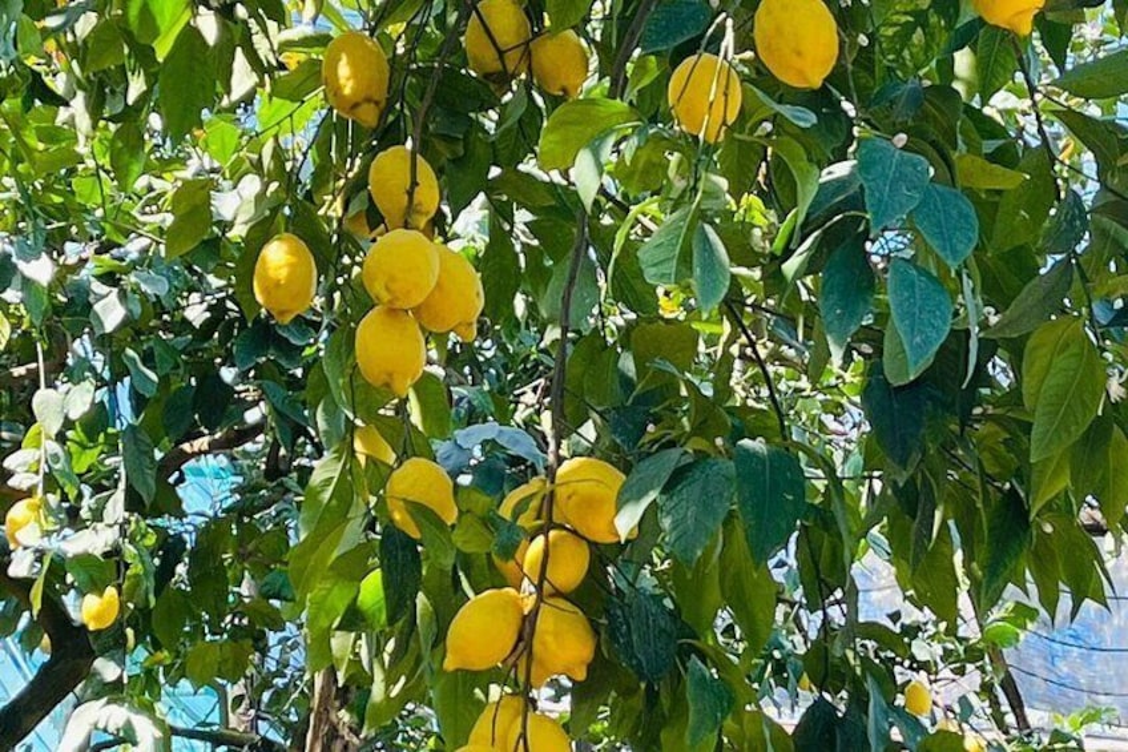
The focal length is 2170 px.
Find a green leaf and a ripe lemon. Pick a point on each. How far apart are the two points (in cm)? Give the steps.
Green leaf: pixel (1060, 385), depth ≈ 176.9 cm
Ripe lemon: pixel (355, 77), depth ≈ 204.0 cm
Difference in the image plane ≈ 66.6 cm
Depth difference = 204.0 − 176.9 = 27.1 cm
Distance = √(difference in the image plane² + depth difference²) = √(66.6² + 27.1²) = 71.9 cm
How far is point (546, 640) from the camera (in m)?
1.73
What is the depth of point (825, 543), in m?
2.33
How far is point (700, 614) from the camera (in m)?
1.99
